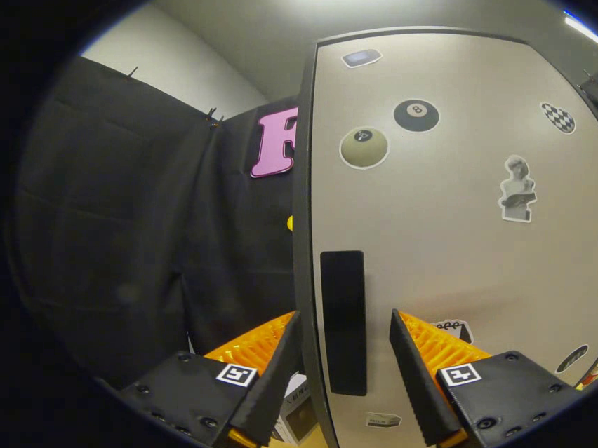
The 3D distance between pixel [384, 118] and pixel [191, 205] comes to 1025 millimetres.
The straight-line distance between pixel [231, 179] and pixel [422, 285] is 893 millimetres.
In the real scene, pixel [166, 182] and pixel [393, 183] are separated by 1102 millimetres, point to point.
The range from the camera to pixel [384, 118] is 179 millimetres.
